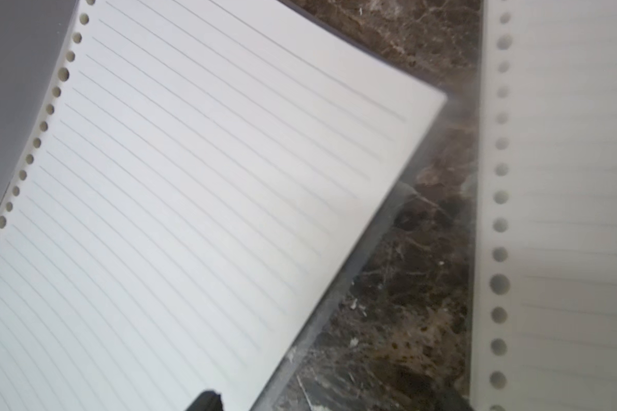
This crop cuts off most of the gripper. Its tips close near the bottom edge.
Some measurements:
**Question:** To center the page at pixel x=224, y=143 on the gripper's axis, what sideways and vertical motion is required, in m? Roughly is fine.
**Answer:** It's 0.05 m to the left and 0.04 m up.

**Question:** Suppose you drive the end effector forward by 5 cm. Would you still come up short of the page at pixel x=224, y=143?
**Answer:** yep

